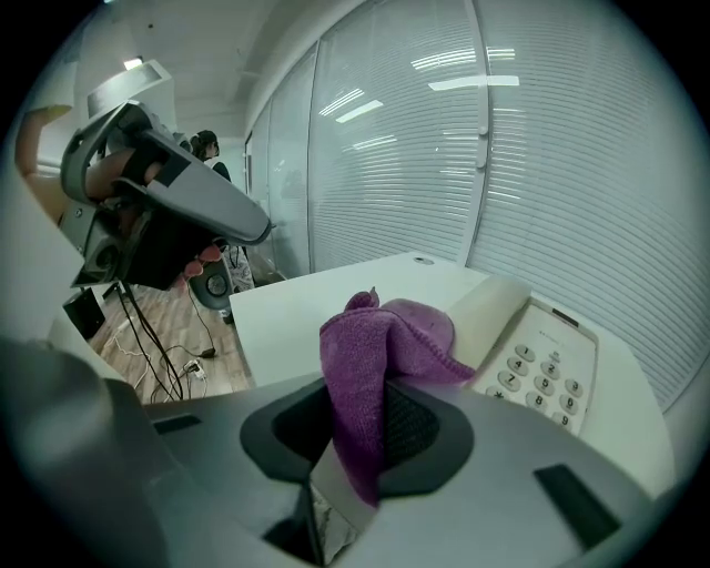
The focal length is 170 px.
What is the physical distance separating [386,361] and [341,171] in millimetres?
1028

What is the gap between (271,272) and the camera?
238.0cm

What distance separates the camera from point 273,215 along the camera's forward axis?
190.9 cm

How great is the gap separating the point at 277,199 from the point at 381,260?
1759 millimetres

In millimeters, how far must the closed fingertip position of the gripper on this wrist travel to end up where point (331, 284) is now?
239

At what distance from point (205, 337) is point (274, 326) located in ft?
4.019

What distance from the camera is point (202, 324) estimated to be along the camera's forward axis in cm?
102.5

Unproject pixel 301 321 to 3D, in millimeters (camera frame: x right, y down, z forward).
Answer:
(-78, 52, 230)

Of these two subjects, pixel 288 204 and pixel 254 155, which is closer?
pixel 288 204

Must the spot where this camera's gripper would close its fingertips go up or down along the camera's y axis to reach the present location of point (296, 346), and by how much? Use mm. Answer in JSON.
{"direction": "down", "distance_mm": 21}

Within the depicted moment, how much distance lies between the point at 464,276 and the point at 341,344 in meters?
0.472

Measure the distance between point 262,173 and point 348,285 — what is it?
2664mm

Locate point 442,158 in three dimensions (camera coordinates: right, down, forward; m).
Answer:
(0.298, -0.439, 0.460)

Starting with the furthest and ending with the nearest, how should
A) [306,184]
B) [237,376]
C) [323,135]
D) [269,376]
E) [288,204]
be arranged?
[288,204], [306,184], [323,135], [237,376], [269,376]

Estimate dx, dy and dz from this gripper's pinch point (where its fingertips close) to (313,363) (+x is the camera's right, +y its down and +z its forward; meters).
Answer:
(-0.039, 0.032, 0.062)

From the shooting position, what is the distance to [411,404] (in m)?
0.062

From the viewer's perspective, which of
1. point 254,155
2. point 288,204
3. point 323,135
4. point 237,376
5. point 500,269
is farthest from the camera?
point 254,155

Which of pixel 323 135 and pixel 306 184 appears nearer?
pixel 323 135

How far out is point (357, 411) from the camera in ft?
0.234

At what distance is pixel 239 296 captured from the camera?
0.272 metres

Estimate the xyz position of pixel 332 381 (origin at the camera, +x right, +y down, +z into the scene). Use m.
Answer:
(-0.012, 0.050, 0.079)

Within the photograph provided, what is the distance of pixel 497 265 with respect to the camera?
0.448 meters

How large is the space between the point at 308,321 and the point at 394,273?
0.257 m

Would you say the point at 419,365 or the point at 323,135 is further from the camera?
the point at 323,135

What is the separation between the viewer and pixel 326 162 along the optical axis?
908 mm

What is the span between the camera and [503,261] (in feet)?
1.417

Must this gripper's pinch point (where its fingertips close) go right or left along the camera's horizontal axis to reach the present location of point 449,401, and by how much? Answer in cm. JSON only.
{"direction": "right", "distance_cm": 4.7}
